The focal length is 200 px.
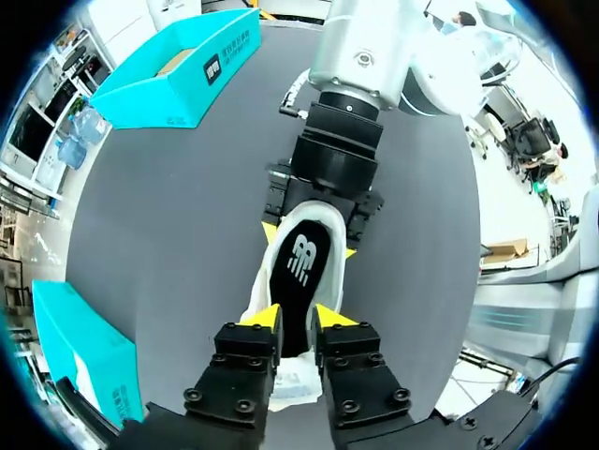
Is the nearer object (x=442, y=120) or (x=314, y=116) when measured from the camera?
(x=314, y=116)

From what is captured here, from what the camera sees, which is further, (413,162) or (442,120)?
(442,120)

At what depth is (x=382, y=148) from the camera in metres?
0.33

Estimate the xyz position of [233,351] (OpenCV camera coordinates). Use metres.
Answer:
(-0.028, 0.053, 0.072)

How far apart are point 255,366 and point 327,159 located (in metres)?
0.13

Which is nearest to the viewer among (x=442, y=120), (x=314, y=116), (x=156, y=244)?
(x=314, y=116)

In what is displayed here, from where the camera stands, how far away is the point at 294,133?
0.32m

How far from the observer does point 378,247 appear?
0.29 metres

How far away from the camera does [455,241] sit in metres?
0.31

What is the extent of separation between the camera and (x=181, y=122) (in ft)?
0.94

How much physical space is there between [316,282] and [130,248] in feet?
1.07

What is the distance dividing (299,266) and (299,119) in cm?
26.4

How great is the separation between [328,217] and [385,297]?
0.611 ft

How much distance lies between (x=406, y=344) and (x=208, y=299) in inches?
13.31

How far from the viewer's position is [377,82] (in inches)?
4.87

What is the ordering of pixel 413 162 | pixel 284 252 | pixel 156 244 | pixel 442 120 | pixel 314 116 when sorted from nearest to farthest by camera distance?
pixel 314 116 < pixel 284 252 < pixel 156 244 < pixel 413 162 < pixel 442 120

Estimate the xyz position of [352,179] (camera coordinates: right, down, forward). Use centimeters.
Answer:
(3.8, -3.5, 13.3)

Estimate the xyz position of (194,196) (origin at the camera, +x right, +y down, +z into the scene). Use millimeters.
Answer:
(-168, -54, 286)

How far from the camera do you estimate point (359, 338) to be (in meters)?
0.07

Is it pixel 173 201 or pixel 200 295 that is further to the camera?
pixel 173 201

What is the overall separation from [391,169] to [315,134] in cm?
22.7

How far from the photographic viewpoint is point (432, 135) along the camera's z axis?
0.36 m

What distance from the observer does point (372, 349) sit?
0.07 metres
